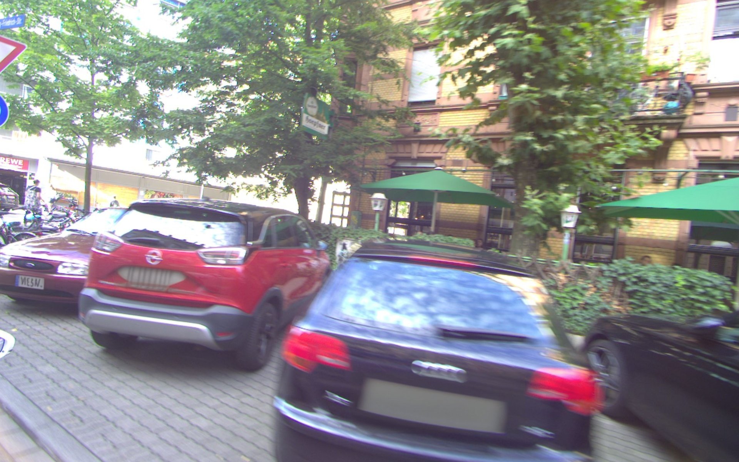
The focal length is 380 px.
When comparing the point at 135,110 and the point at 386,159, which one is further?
the point at 386,159

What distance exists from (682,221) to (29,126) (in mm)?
17248

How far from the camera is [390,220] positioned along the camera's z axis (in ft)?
42.8

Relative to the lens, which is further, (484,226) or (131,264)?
(484,226)

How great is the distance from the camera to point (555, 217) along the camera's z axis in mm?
7647

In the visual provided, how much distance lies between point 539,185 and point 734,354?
580 cm

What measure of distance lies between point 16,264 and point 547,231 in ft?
27.4

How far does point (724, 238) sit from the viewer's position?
1114 cm

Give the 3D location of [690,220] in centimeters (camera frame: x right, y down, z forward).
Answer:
(719, -46, 856)

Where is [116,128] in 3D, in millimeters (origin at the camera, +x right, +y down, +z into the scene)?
(-6609, -2819, 9853)

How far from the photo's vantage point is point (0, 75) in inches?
223

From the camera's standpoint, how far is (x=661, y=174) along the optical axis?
9.08 m

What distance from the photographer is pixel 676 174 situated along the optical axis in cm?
902

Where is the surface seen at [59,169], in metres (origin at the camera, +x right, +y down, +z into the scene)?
(-22.13, -4.89, 26.94)

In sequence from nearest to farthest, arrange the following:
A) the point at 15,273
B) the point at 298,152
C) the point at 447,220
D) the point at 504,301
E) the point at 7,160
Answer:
1. the point at 504,301
2. the point at 15,273
3. the point at 298,152
4. the point at 447,220
5. the point at 7,160

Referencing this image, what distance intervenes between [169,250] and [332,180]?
17.5ft

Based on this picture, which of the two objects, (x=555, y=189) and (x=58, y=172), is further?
(x=58, y=172)

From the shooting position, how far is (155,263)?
10.6 ft

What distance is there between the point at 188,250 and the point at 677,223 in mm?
10468

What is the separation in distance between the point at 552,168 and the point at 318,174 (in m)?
5.48

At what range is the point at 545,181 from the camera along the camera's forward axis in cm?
749

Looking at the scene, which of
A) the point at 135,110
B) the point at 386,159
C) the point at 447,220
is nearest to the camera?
the point at 135,110

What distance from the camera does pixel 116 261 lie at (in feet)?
10.7
